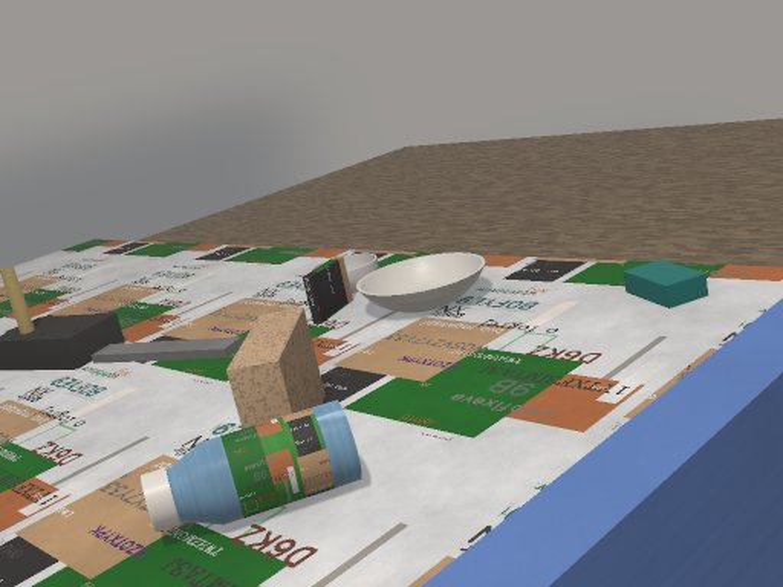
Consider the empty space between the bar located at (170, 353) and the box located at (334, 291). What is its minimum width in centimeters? 6.1
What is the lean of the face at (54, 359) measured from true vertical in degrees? 0
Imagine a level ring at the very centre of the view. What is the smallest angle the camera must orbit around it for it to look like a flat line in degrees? 16
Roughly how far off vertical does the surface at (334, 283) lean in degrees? 0
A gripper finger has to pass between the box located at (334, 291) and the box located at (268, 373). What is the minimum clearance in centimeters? 16.2
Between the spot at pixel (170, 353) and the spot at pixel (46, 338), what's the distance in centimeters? 12.3
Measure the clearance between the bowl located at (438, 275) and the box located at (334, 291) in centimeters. 2.4
